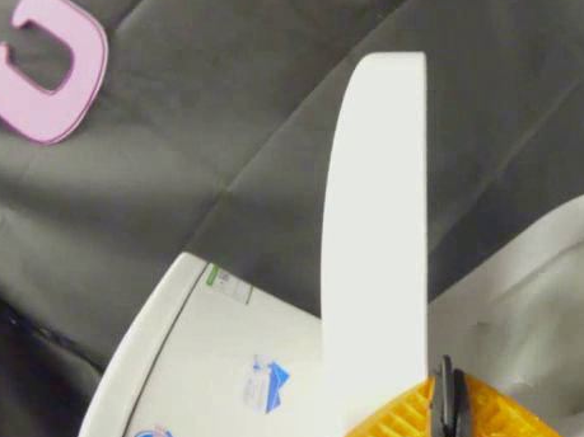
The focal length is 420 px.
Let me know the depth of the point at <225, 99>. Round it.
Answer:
roughly 65cm
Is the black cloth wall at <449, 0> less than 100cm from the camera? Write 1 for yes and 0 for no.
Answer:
1
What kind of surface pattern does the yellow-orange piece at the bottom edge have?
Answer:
It has a grid of raised ridges with recessed pockets between them.
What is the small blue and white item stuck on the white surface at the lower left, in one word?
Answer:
Sticker
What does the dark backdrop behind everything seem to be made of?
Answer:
Black fabric or plastic sheeting
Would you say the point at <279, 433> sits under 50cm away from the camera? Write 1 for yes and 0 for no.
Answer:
1
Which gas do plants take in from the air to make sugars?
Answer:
Carbon dioxide
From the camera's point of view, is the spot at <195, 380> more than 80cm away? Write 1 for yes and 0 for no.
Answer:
0
